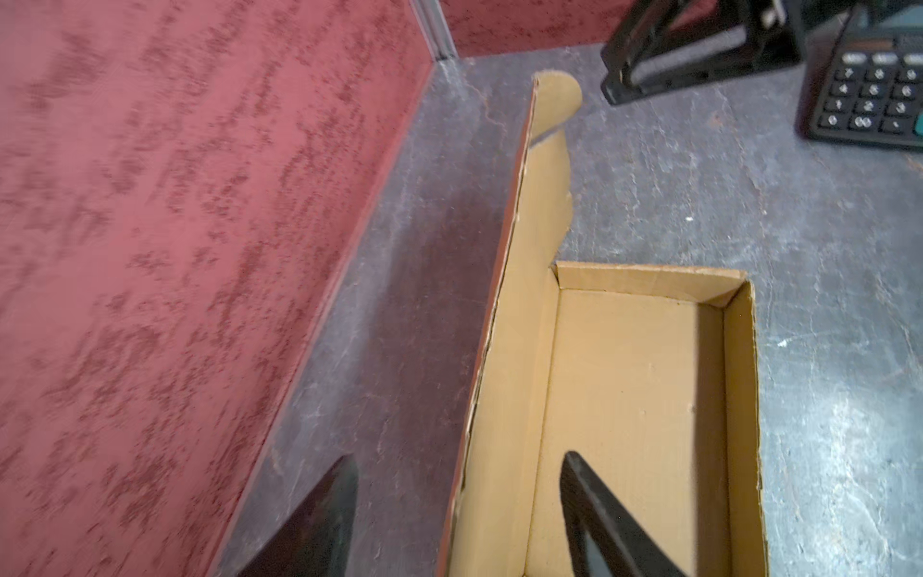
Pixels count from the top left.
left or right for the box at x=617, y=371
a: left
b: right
b: right
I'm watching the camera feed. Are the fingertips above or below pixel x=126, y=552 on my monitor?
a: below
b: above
b: above
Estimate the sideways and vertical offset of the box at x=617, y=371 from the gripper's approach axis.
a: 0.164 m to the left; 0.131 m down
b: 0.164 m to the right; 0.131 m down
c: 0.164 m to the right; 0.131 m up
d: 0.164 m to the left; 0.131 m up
b: 0.164 m to the right; 0.131 m down
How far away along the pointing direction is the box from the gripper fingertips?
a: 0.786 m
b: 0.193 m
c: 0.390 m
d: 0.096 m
b: 0.193 m
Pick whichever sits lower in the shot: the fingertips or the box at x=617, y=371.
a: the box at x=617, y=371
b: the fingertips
b: the fingertips
